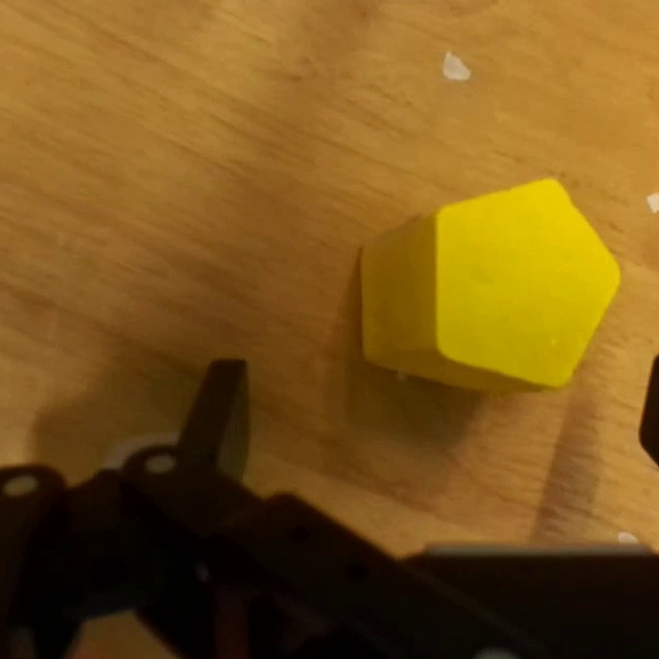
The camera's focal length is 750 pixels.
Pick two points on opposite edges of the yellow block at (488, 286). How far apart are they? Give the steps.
Real span ~ 5.5 cm
Opposite edges: (361, 291), (619, 282)
Apparent span = sqrt((619 - 361)**2 + (291 - 282)**2) = 258 px
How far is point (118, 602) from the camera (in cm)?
11.5
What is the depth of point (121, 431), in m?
0.16
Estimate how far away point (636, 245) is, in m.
0.20
